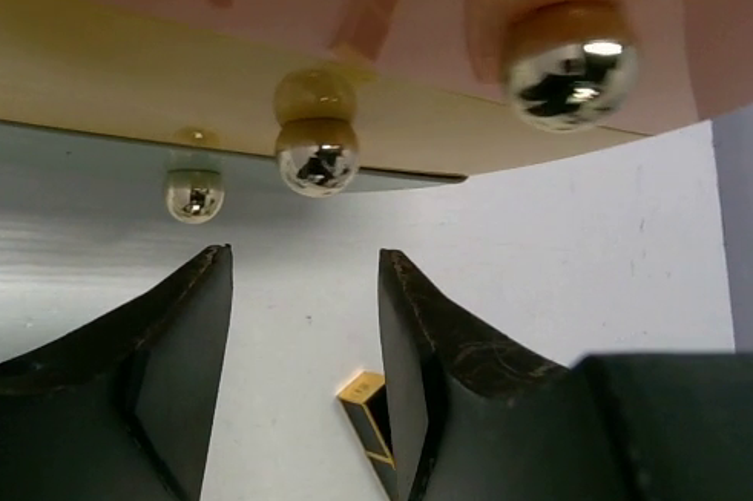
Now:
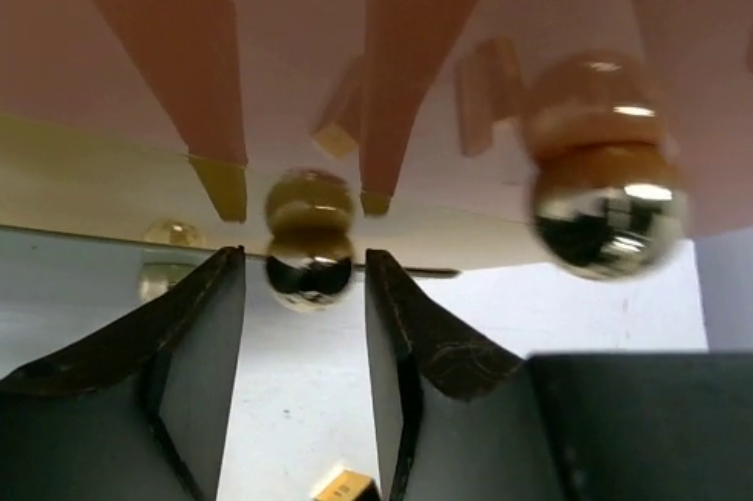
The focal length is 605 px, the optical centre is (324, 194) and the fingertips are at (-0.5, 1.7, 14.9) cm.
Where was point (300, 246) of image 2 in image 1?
[307, 133]
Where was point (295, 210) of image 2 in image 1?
[300, 103]
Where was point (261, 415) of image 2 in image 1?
[284, 320]
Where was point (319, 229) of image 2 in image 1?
[324, 118]
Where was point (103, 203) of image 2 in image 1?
[129, 99]
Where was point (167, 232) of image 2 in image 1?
[189, 138]
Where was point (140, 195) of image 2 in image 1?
[159, 100]
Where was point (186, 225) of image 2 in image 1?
[205, 132]
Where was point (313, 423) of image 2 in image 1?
[334, 328]
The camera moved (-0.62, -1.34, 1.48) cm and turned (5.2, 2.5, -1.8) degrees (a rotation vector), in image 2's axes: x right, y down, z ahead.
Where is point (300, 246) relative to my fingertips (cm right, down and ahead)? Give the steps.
Match in image 1: (307, 133)
Lens distortion: small
Without the rotation = (307, 133) rotated by (-5.2, -2.5, 1.8) degrees = (282, 187)
Disparity in y = 187 - 246 = -59 px
Pixels from centre = 187 - 194 = -7 px
Depth = (focal length * move down - pixels from centre * move ahead) / disparity = (605 * (-1.34) - (-7) * 1.48) / (-59) = (-810.7 - (-10.36)) / (-59) = -800.34 / (-59) = 13.6 cm
Right of the camera = (x - centre x) * depth / focal length = (300 - 324) * 13.6 / 605 = -0.5 cm
Down from the camera = (y - centre y) * depth / focal length = (246 - 194) * 13.6 / 605 = 1.2 cm
Offset = (right, down, depth) - fingertips = (-0.5, 1.2, 13.6) - (-0.5, 1.7, 14.9) = (0.0, -0.5, -1.3) cm
Between the fingers? maybe
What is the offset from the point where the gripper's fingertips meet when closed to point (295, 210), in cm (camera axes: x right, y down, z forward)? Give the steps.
Match in image 1: (300, 103)
Lens distortion: small
Without the rotation = (300, 103) rotated by (-5.2, -2.5, 1.8) degrees = (276, 157)
Disparity in y = 157 - 210 = -53 px
Pixels from centre = 157 - 194 = -37 px
Depth = (focal length * move down - pixels from centre * move ahead) / disparity = (605 * (-1.34) - (-37) * 1.48) / (-53) = (-810.7 - (-54.76)) / (-53) = -755.94 / (-53) = 14.3 cm
Right of the camera = (x - centre x) * depth / focal length = (295 - 324) * 14.3 / 605 = -0.7 cm
Down from the camera = (y - centre y) * depth / focal length = (210 - 194) * 14.3 / 605 = 0.4 cm
Offset = (right, down, depth) - fingertips = (-0.7, 0.4, 14.3) - (-0.5, 1.7, 14.9) = (-0.2, -1.3, -0.6) cm
Between the fingers? maybe
